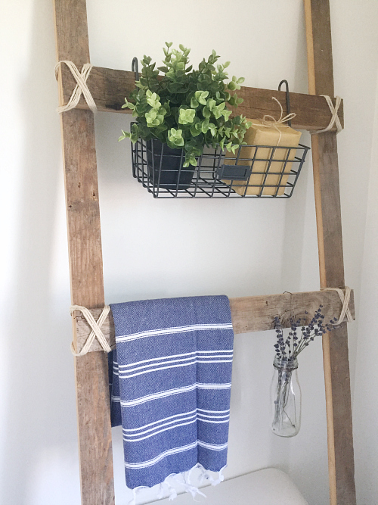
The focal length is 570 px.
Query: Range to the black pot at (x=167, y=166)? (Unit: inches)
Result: 37.9 in.
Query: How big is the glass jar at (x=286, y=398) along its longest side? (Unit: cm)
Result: 15.5 cm.
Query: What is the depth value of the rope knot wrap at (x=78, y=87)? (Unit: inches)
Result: 37.2 in.
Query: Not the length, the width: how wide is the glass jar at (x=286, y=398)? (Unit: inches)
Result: 2.4 in.
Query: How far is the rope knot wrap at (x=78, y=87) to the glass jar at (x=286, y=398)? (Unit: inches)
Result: 28.1 in.
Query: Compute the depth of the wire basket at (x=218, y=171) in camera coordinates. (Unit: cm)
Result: 96.5 cm.
